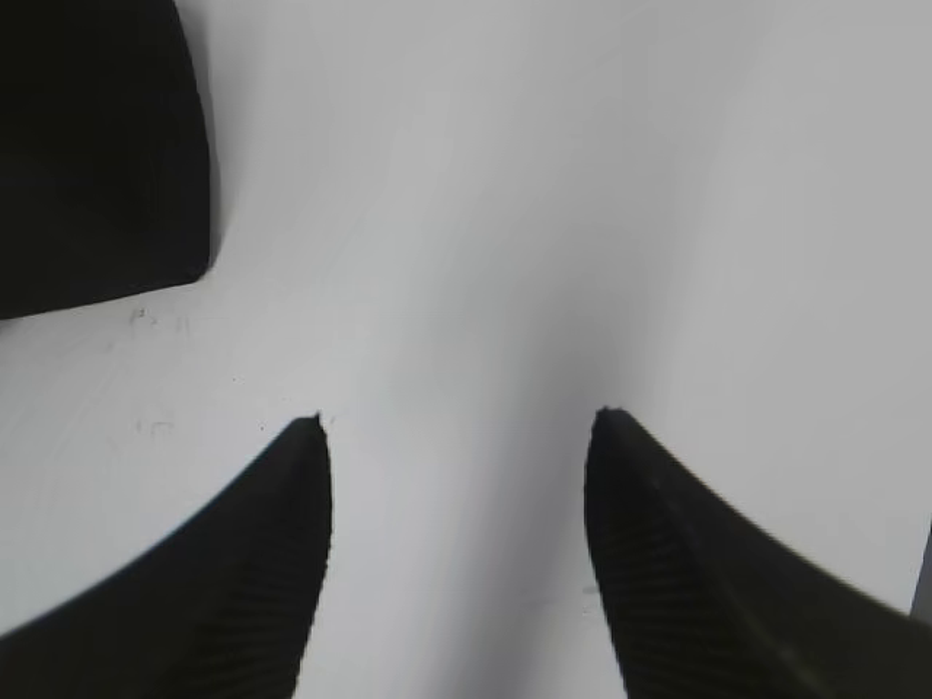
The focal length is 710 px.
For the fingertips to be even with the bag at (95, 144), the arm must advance 198 millimeters.
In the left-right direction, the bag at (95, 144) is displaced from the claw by 144 millimeters to the left.
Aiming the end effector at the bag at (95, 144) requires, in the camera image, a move up.
